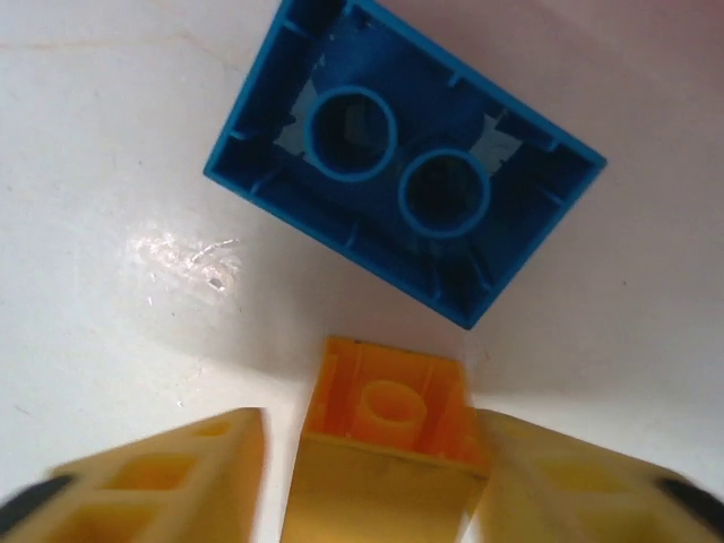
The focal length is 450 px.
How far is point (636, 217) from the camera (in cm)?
8.5
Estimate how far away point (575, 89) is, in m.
0.077
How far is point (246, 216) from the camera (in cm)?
9.1
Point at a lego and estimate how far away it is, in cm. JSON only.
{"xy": [368, 138], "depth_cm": 7.9}
